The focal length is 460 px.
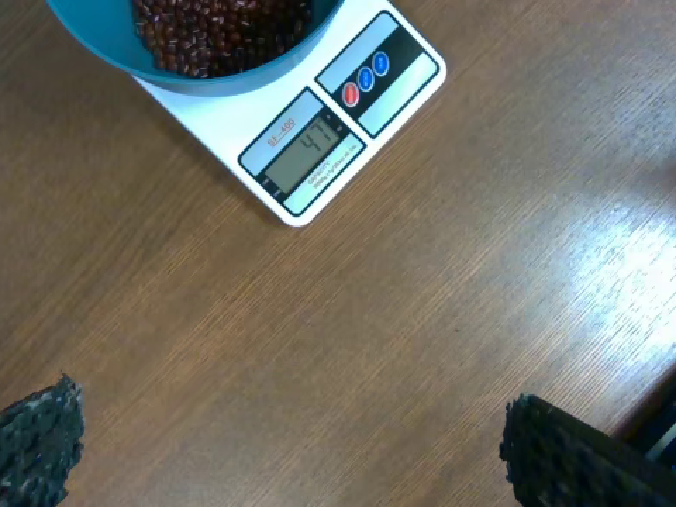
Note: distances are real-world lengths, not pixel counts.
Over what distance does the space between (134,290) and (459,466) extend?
0.25 metres

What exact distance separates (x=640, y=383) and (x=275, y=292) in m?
0.26

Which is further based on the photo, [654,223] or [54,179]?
[654,223]

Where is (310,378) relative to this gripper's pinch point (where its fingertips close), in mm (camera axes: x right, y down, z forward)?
(-10, 51, 217)

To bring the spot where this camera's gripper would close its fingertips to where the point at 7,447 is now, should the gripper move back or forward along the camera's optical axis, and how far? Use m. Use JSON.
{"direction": "back", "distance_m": 0.027}

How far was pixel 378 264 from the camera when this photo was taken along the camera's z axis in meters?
0.32

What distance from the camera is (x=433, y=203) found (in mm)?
325

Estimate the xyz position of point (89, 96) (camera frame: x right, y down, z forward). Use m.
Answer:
(-0.176, -0.111, 0.309)

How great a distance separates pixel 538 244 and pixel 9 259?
0.37 m

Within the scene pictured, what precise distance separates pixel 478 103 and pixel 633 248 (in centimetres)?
14.8

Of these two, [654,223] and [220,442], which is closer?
[220,442]

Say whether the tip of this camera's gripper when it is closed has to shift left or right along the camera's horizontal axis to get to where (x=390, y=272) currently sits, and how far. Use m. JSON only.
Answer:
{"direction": "right", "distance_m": 0.044}

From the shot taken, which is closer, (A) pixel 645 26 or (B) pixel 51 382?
(B) pixel 51 382

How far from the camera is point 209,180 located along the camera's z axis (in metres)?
0.31

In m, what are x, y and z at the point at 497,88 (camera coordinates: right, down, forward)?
(0.112, -0.117, 0.332)

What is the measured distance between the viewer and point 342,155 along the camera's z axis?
0.30m

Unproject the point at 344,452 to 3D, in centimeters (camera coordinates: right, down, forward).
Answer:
(0.4, 13.5, 31.1)

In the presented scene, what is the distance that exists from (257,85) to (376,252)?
0.442 ft

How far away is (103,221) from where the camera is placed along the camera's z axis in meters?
0.30

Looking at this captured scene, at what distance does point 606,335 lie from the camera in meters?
0.33

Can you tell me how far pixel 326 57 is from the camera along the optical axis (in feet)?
0.98

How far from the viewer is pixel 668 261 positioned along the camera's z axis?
337 mm

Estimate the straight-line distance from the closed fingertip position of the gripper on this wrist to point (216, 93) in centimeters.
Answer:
21.5

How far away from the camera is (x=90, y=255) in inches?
11.95

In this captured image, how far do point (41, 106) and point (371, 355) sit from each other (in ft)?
0.95
